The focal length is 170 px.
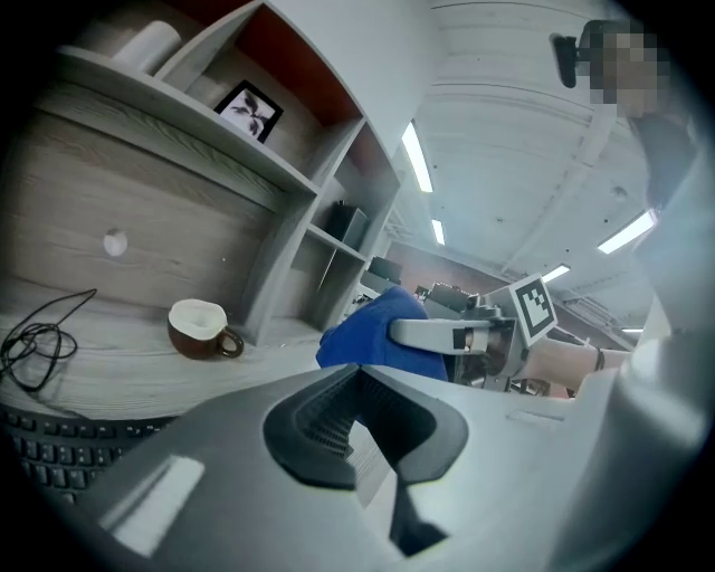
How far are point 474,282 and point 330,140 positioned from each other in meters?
5.347

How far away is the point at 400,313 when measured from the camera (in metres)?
0.182

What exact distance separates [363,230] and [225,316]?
433mm

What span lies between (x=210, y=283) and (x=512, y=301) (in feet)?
1.676

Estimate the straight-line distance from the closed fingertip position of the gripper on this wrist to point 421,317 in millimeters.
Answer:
99

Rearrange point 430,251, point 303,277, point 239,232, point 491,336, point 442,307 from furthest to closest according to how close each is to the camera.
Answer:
point 430,251 > point 442,307 > point 303,277 > point 239,232 > point 491,336

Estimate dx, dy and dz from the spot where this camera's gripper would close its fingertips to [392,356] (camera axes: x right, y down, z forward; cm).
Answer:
(2.8, 2.0, 5.0)

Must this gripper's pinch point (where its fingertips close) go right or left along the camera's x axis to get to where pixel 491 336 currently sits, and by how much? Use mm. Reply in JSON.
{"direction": "right", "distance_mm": 129}

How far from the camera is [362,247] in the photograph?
53.4 centimetres

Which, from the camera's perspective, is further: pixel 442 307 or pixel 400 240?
pixel 400 240

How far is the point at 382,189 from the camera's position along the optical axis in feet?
1.726

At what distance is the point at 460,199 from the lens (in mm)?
2588

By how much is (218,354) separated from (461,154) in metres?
2.917

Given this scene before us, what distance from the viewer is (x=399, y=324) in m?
0.165

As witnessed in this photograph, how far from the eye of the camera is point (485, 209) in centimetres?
244.0

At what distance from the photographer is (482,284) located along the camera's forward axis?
4.242 metres

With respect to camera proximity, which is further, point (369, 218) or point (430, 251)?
point (430, 251)

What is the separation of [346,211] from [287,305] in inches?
13.48

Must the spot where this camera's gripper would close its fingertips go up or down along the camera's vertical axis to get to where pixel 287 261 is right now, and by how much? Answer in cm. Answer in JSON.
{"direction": "up", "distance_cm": 9.5}

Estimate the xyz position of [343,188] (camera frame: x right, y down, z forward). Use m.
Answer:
(-0.043, -0.308, 0.496)

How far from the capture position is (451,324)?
145mm

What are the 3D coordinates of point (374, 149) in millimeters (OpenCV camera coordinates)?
(47, -355, 372)

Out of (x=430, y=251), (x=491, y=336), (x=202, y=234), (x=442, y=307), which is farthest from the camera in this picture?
(x=430, y=251)

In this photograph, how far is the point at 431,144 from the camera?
5.969ft

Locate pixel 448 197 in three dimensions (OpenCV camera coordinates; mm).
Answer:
(1710, -1625, 2716)

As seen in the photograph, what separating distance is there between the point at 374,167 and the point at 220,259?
485mm
